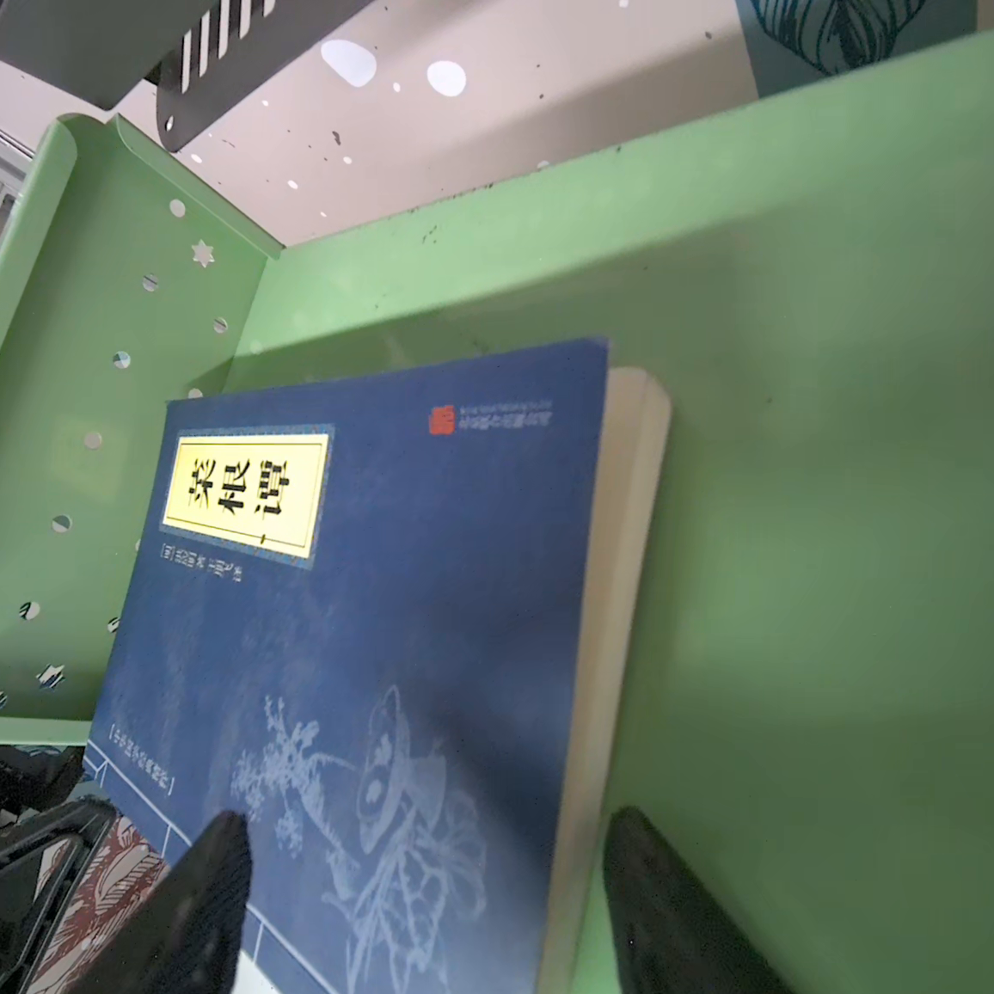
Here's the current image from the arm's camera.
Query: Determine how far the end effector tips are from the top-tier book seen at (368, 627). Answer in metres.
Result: About 0.040 m
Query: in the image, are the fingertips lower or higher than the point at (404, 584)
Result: Lower
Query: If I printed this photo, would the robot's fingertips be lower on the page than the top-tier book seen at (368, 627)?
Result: Yes
